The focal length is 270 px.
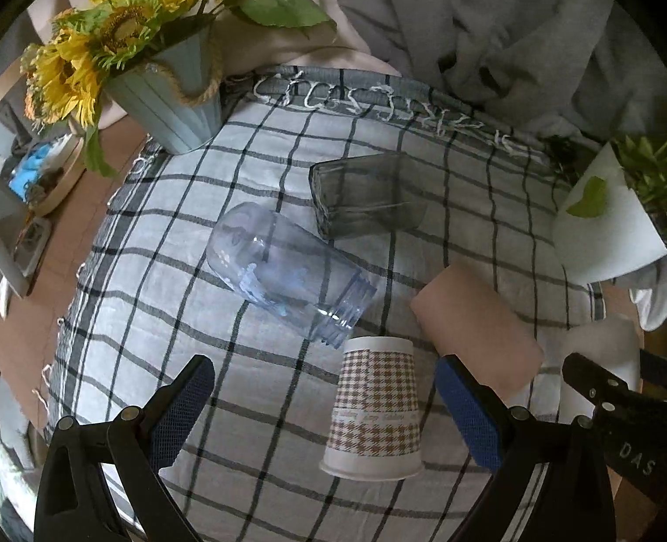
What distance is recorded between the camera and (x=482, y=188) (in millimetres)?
287

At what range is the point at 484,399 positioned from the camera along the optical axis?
7.4 cm

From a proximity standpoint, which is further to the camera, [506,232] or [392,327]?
[506,232]

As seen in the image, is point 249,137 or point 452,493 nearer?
point 452,493

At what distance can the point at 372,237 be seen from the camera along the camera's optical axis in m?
0.257

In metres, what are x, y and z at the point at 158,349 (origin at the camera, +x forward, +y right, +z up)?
(0.210, -0.167, -0.074)

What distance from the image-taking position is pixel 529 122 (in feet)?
0.839

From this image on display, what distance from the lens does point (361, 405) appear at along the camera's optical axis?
15.0cm

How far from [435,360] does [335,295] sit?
0.383 feet

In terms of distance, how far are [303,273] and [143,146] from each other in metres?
0.360

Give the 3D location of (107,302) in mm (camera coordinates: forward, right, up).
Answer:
(223, -253, -33)

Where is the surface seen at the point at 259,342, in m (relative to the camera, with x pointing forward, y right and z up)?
(0.217, -0.063, -0.061)

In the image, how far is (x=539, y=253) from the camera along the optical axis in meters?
0.258

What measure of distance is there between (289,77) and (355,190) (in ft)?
0.782

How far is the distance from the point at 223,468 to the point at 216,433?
3.4cm

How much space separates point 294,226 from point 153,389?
20.3 cm

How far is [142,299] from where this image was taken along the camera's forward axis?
0.742 feet

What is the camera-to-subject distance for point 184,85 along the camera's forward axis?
0.202 m

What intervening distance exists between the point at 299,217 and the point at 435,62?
0.868 ft

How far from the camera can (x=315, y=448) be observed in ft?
0.613

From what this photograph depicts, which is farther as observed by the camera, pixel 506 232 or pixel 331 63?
pixel 331 63

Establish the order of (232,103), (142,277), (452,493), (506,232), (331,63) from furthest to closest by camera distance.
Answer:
(232,103) > (331,63) > (506,232) > (142,277) > (452,493)

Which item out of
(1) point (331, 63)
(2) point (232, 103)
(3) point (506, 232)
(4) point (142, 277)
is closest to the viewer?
(4) point (142, 277)
